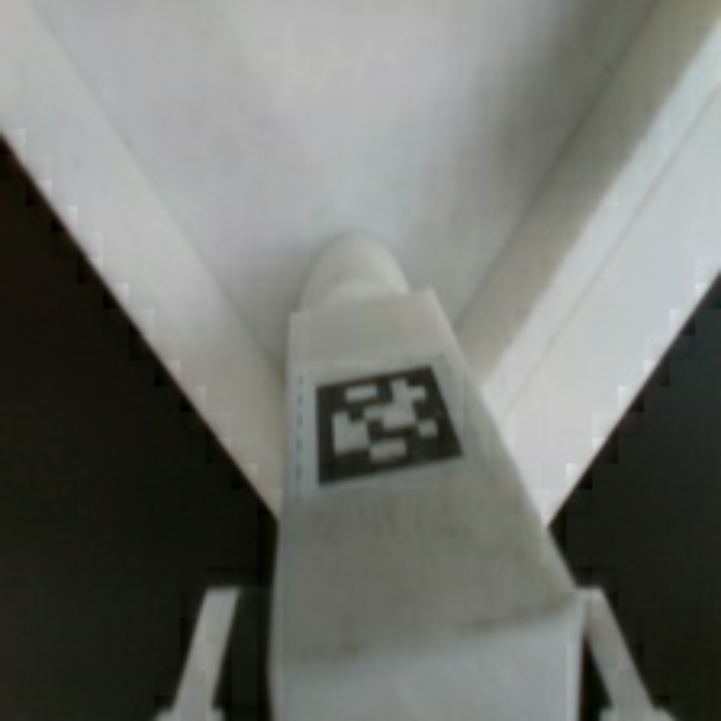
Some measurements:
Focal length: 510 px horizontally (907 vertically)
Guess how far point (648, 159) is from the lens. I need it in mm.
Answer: roughly 112 mm
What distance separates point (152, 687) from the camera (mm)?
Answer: roughly 161 mm
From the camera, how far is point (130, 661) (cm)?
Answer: roughly 15.9 cm
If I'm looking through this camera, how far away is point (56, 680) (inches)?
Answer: roughly 6.2 in
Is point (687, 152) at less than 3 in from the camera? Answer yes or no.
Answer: no
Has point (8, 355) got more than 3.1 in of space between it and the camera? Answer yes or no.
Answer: yes
